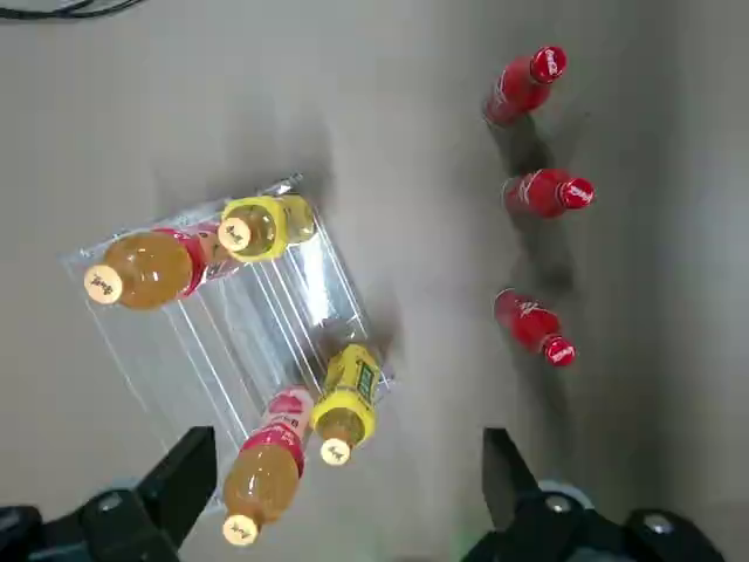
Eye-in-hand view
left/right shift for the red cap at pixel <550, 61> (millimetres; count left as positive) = -151
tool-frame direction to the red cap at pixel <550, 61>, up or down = up
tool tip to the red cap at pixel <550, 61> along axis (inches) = 10.1
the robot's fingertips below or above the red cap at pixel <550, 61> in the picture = below
